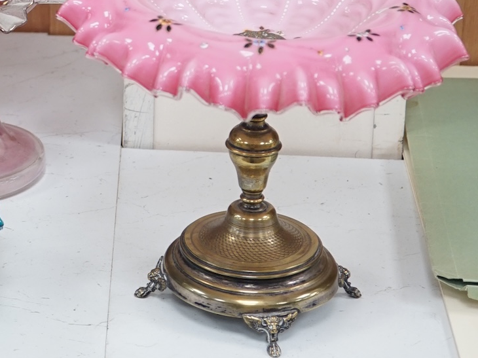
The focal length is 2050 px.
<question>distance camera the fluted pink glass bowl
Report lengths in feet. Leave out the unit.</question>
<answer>4.5</answer>
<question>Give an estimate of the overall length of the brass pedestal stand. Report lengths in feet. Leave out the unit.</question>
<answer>0.5</answer>
